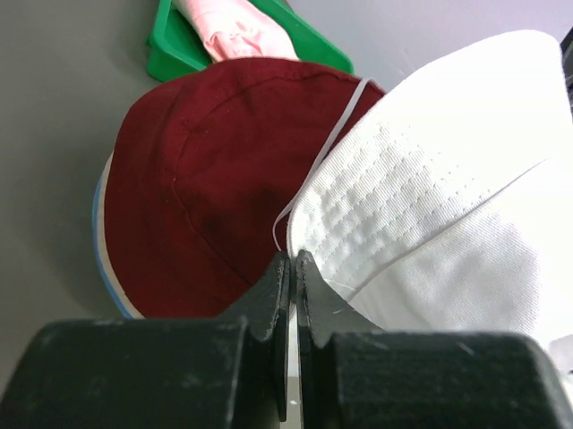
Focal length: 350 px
how far away is the surface at <342, 306> from the camera in this shot
Use centimeters. Answer: Around 8.8 centimeters.
For the log: distance between the surface at <458, 63> and the surface at <32, 318> (centimeters)? Answer: Around 34.4 centimeters.
How far is the surface at <342, 306> from the surface at <373, 132> (centimeters)? Answer: Around 8.2 centimeters.
